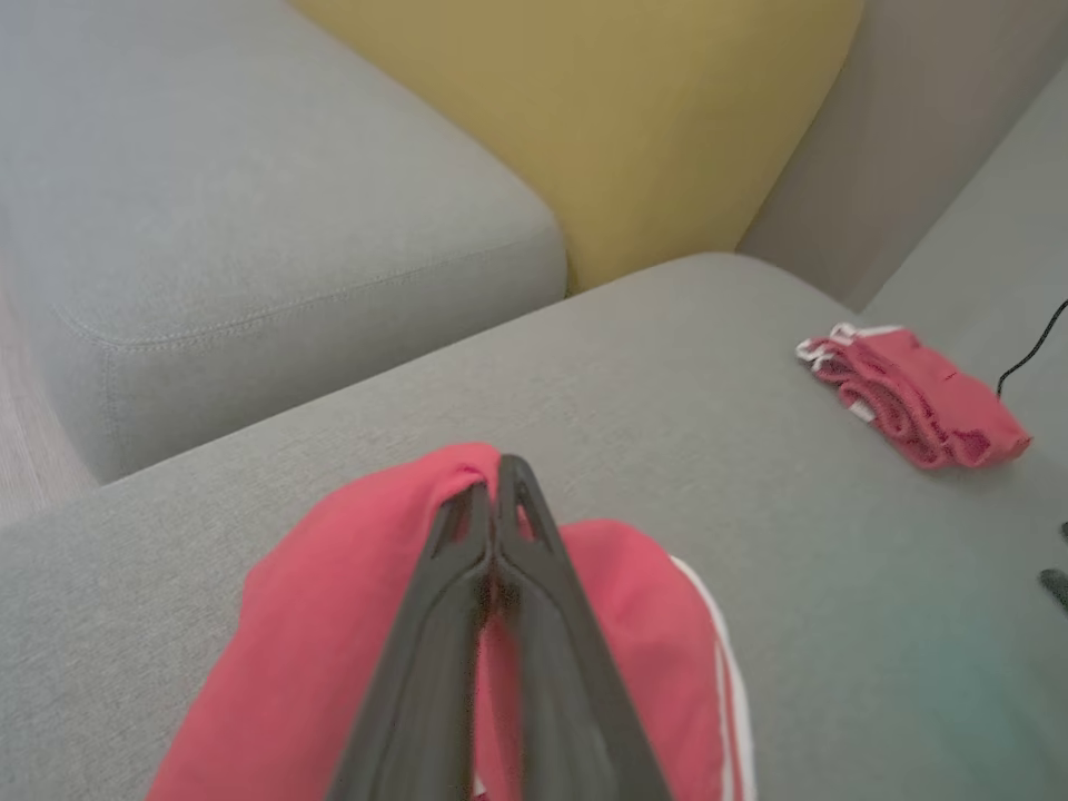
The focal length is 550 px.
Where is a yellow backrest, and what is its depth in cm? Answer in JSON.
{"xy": [642, 101], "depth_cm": 59.7}
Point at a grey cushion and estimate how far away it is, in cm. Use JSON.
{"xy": [266, 231], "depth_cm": 51.6}
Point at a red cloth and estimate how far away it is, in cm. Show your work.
Position in the image: (933, 409)
Opposite edges: (836, 328), (995, 463)
Size in the image = √((995 − 836)² + (463 − 328)²) = 209 px
Actual size ≈ 15.6 cm
Depth = focal length × actual size / size in the image = 550 × 15.6 / 209 = 41.1 cm
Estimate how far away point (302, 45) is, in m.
0.84
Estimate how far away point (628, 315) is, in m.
0.51
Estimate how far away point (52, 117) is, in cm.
58.8
